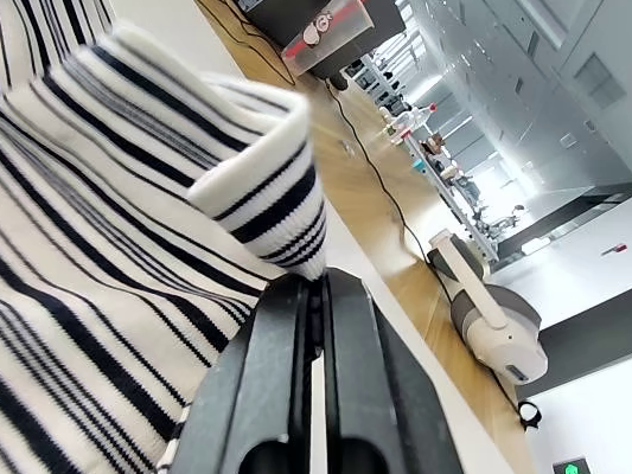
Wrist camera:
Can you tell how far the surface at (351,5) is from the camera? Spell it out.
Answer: sixty-seven centimetres
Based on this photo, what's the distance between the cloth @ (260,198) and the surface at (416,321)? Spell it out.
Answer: forty-two centimetres
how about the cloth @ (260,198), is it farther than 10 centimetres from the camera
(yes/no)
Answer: no
